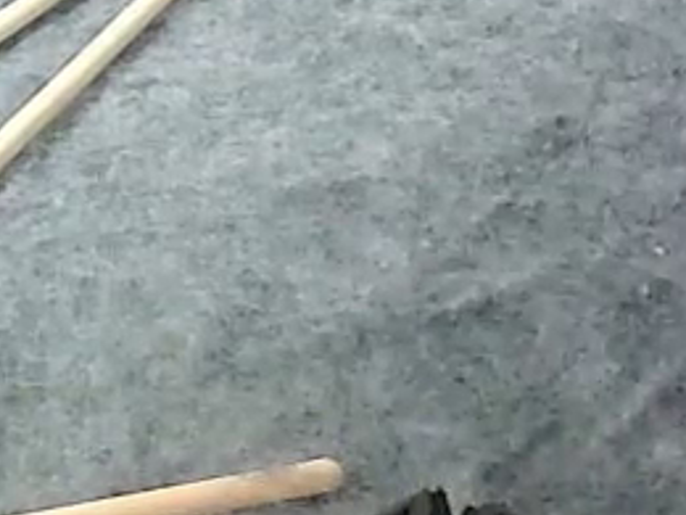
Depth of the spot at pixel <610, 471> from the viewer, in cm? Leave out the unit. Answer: 18.6
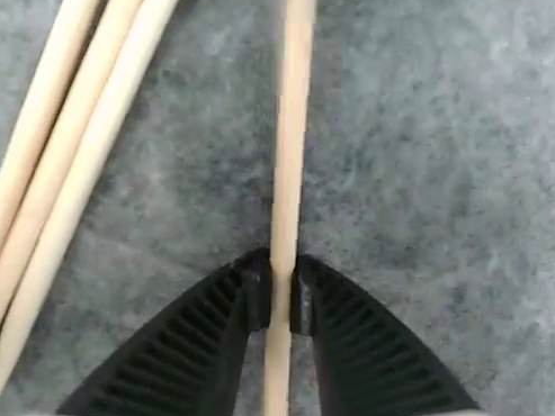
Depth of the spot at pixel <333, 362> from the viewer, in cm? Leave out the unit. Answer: 9.7
